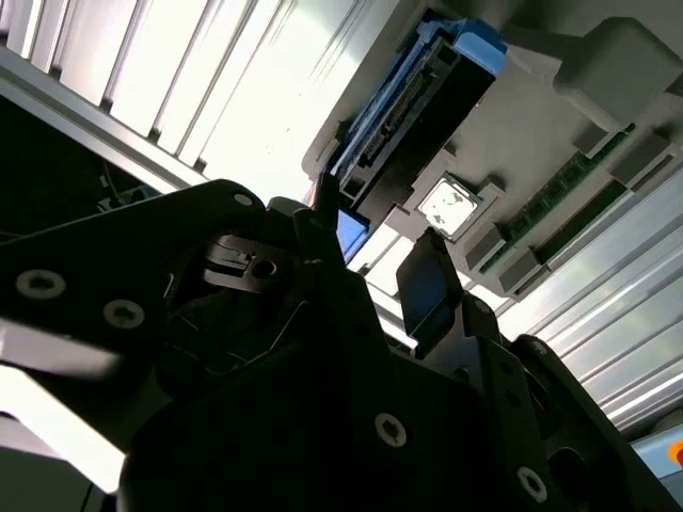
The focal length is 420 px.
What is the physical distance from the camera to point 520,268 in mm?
325

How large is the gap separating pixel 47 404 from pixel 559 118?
1.007 ft

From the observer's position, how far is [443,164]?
0.29 m

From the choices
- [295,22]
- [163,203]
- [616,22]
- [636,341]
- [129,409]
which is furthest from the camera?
[636,341]

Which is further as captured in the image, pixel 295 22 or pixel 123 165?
pixel 123 165

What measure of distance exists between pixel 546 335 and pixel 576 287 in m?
0.06

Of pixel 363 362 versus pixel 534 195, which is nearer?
pixel 363 362

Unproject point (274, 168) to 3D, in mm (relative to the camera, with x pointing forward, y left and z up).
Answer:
(326, 50, 66)

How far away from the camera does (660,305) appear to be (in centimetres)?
35.2

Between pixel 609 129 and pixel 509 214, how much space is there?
16.8 centimetres

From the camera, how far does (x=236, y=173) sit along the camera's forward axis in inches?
13.02

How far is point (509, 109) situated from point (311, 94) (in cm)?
13.4

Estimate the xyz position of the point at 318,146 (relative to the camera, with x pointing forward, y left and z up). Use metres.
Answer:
(0.306, 0.016, 0.078)

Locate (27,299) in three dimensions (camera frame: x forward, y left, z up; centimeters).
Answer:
(6.0, 4.5, -0.7)

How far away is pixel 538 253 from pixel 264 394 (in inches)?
12.08

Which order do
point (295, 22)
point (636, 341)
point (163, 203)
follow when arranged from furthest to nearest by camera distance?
point (636, 341) > point (295, 22) > point (163, 203)

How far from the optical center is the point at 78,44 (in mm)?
291

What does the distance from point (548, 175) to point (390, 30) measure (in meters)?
0.15

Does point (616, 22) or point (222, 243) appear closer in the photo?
point (222, 243)

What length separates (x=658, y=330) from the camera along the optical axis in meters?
0.36

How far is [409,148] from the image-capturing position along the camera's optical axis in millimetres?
151

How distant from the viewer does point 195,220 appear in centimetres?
9.3

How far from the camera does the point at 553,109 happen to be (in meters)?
0.27
